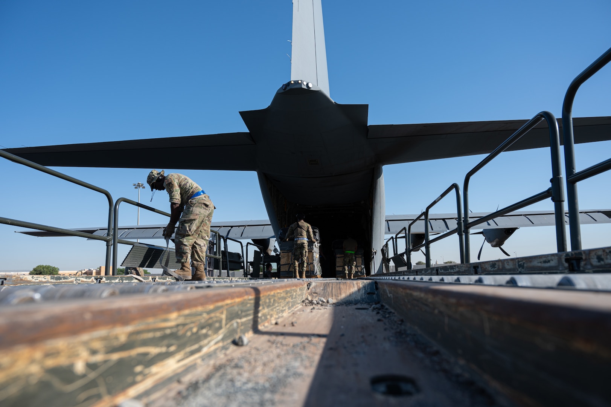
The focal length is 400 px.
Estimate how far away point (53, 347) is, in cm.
119.6
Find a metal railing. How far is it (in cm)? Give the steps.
Pixel: (532, 199)
Edge pixels: (470, 262), (556, 122)
Span in the image = sqrt((556 - 470)**2 + (262 - 122)**2) = 164 px
Real span ~ 123.3 cm
Depth = focal length * real span / span in the image = 400 * 123.3 / 164 = 300.7 cm
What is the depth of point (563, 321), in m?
1.164
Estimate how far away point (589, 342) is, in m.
1.115
